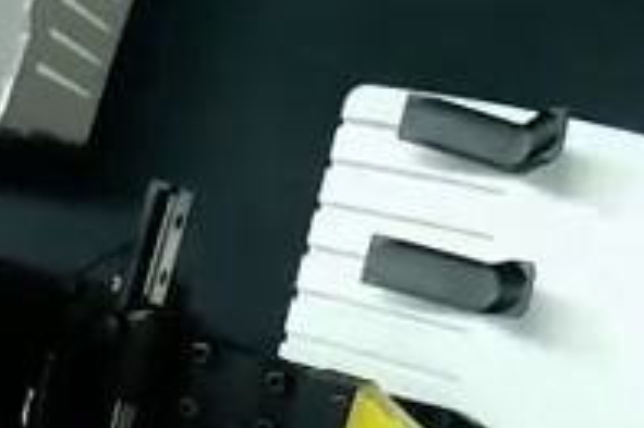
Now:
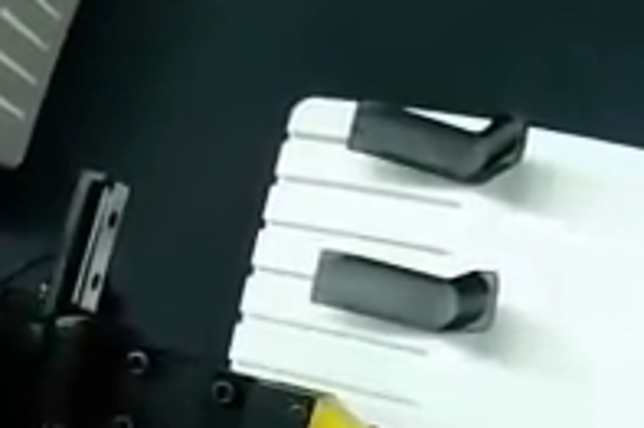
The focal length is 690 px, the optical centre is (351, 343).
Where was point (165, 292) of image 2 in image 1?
[225, 271]
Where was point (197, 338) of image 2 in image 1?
[254, 323]
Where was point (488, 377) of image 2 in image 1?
[526, 356]
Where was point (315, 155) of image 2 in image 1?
[368, 140]
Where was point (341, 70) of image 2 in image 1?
[394, 55]
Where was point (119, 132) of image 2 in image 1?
[181, 113]
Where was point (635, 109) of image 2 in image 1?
out of view
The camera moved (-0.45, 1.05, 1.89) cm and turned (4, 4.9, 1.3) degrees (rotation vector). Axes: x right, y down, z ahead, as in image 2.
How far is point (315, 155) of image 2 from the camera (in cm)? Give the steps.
Match in image 1: (368, 140)
Lens distortion: too large to triangulate
Depth: about 28.2 cm
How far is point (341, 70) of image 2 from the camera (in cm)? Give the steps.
Match in image 1: (394, 55)
Lens distortion: too large to triangulate
Depth: about 29.4 cm
